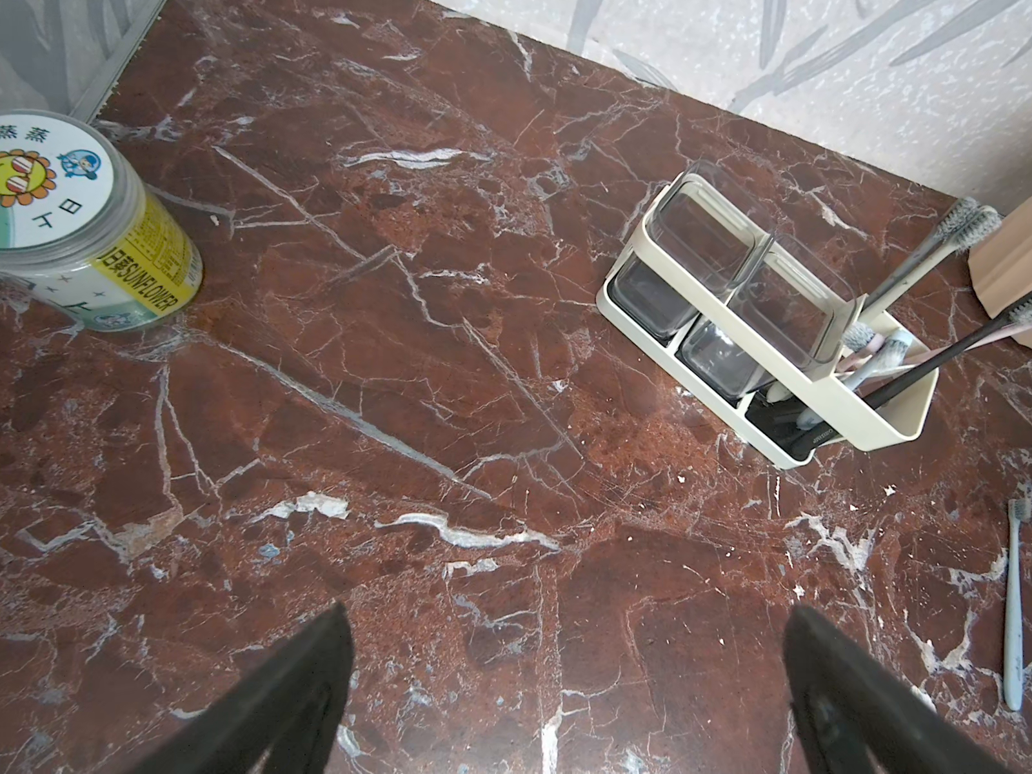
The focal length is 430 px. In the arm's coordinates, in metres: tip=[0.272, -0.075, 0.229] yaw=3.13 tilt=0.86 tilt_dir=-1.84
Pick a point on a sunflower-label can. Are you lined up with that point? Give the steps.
Sunflower-label can: pixel (59, 221)
Where the gripper would land if lowered straight down: (474, 581)
Error right in the picture ~ -0.220 m
Error up in the picture ~ 0.161 m
Picture right, in the arm's axes = (cos(yaw), sin(yaw)) = (cos(3.13), sin(3.13)) = (-1.000, 0.012)
Picture up, in the arm's axes = (-sin(yaw), cos(yaw)) = (-0.012, -1.000)
Move = error right * picture right + error up * picture up = -0.220 * (-1.000, 0.012) + 0.161 * (-0.012, -1.000) = (0.218, -0.164) m
New position = tip + move = (0.272, -0.075) + (0.218, -0.164) = (0.490, -0.239) m
Length of the move = sqrt(0.218**2 + (-0.164)**2) = 0.273 m
Lined up (within 0.02 m)? 0.273 >= 0.02, so no
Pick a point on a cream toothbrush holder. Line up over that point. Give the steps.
Cream toothbrush holder: pixel (872, 428)
Where the gripper would land if lowered straight down: (474, 581)
Error right in the picture ~ 0.246 m
Error up in the picture ~ 0.089 m
Picture right, in the arm's axes = (cos(yaw), sin(yaw)) = (cos(3.13), sin(3.13)) = (-1.000, 0.012)
Picture up, in the arm's axes = (-sin(yaw), cos(yaw)) = (-0.012, -1.000)
Move = error right * picture right + error up * picture up = 0.246 * (-1.000, 0.012) + 0.089 * (-0.012, -1.000) = (-0.247, -0.086) m
New position = tip + move = (0.272, -0.075) + (-0.247, -0.086) = (0.025, -0.161) m
Length of the move = sqrt((-0.247)**2 + (-0.086)**2) = 0.262 m
Lined up to begin with (within 0.02 m)? 0.262 >= 0.02, so no
